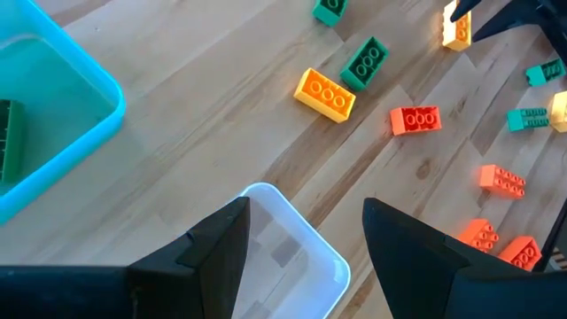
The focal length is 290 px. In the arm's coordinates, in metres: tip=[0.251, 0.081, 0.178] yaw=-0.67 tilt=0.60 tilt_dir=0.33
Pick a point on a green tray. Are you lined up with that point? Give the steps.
Green tray: at (81, 116)
Going straight down, the gripper lands at: (229, 208)
Error right in the image ~ -0.136 m
Error up in the image ~ 0.083 m
Image right, in the arm's axes = (cos(yaw), sin(yaw)) = (cos(-0.67), sin(-0.67)) = (0.784, -0.621)
Image up, in the arm's axes = (-sin(yaw), cos(yaw)) = (0.621, 0.784)
Move = error right * image right + error up * image up = -0.136 * (0.784, -0.621) + 0.083 * (0.621, 0.784) = (-0.055, 0.150) m
Goal = tip + move = (0.251, 0.081) + (-0.055, 0.150) = (0.196, 0.231) m
Distance to move = sqrt((-0.055)**2 + 0.150**2) = 0.160 m
Lined up (within 0.02 m)? 0.160 >= 0.02, so no
